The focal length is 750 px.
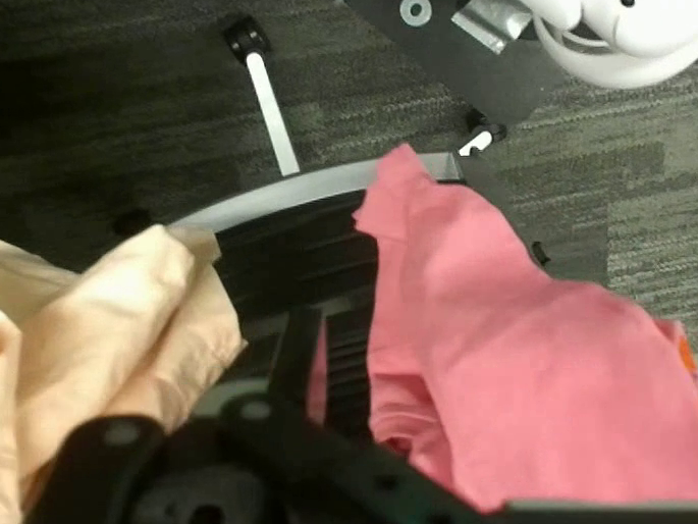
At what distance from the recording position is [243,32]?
3.717ft

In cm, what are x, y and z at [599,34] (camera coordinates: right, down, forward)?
(9.3, -8.4, 27.0)

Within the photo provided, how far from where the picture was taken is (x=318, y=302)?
68.1 centimetres

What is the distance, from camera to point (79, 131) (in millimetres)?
1233

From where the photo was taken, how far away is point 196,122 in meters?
1.241

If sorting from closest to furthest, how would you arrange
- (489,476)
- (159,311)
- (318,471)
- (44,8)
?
1. (318,471)
2. (489,476)
3. (159,311)
4. (44,8)

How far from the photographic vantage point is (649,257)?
1.452 meters

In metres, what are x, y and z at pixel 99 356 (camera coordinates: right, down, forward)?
(-0.113, 0.042, 0.347)

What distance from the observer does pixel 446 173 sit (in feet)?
2.544

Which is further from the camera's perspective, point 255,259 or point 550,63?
point 255,259

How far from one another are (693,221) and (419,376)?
1.336 metres

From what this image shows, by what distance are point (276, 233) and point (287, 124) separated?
0.511 m

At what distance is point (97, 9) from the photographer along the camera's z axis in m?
1.151

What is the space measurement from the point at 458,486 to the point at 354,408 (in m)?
0.313

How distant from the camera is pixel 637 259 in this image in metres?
1.451

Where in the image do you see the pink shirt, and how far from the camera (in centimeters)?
(526, 362), 24.2 centimeters

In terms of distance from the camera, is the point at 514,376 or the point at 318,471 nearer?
the point at 318,471

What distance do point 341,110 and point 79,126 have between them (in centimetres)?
42.6
